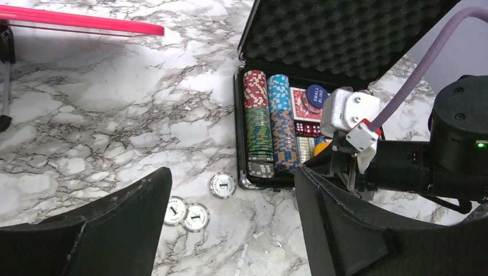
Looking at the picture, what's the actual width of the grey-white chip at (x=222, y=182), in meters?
Around 0.040 m, I'd say.
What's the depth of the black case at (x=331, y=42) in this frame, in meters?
0.423 m or so.
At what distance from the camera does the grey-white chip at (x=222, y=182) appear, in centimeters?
I'd say 37.1 cm.
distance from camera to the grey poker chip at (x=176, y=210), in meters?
Close to 0.338 m.
